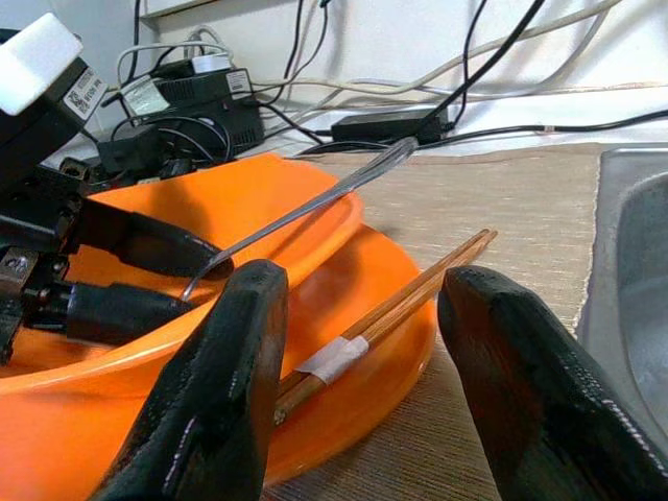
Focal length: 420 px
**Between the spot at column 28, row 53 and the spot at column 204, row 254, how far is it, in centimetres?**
12 cm

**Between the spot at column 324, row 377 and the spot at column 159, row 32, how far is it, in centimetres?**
72 cm

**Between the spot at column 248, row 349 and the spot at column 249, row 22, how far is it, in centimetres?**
62 cm

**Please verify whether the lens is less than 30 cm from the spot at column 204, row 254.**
yes

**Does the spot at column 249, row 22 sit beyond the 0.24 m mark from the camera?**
yes

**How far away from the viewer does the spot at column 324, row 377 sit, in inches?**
6 in

